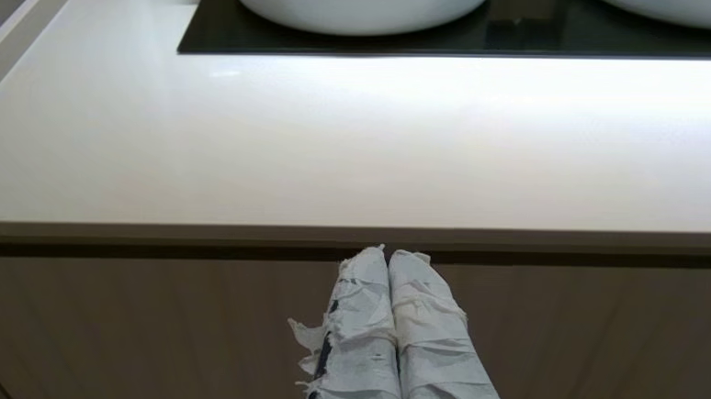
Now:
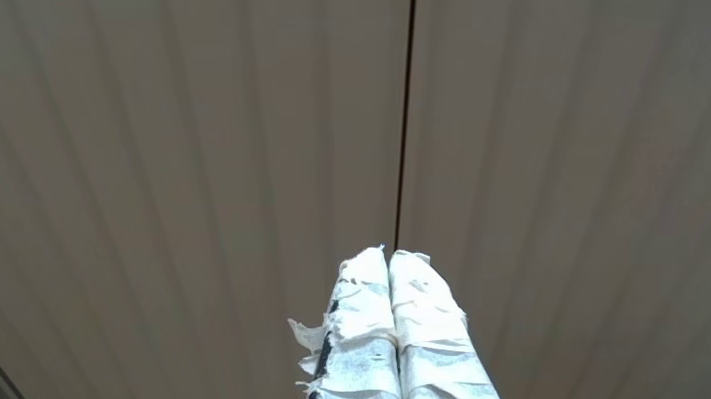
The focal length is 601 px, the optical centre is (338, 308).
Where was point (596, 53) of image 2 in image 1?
[506, 351]
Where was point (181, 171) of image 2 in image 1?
[237, 395]
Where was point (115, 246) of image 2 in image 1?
out of view
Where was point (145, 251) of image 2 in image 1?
out of view
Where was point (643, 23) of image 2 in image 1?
[533, 340]
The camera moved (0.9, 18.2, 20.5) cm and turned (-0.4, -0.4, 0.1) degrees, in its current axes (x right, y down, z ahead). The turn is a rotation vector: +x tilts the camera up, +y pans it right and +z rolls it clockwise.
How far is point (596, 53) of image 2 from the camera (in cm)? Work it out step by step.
Same point in image 1: (506, 351)
Lens distortion: small
Without the rotation = (506, 351) rotated by (0.4, 0.4, -0.1) degrees = (511, 347)
Parallax in y = 347 - 53 = 294 px
Pixels from centre = 347 - 308 = 39 px
Depth = (focal length · move down - pixels from centre · move ahead) / parallax = (601 · 18.2 - 39 · 20.5) / 294 = (10938.2 - 799.5) / 294 = 10138.7 / 294 = 34.5 cm
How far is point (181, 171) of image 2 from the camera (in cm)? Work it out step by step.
Same point in image 1: (237, 395)
Lens distortion: small
Without the rotation = (237, 395) rotated by (0.4, 0.4, -0.1) degrees = (242, 391)
Parallax in y = 391 - 171 = 220 px
Pixels from centre = 391 - 308 = 83 px
Depth = (focal length · move down - pixels from centre · move ahead) / parallax = (601 · 18.2 - 83 · 20.5) / 220 = (10938.2 - 1701.5) / 220 = 9236.7 / 220 = 42.0 cm
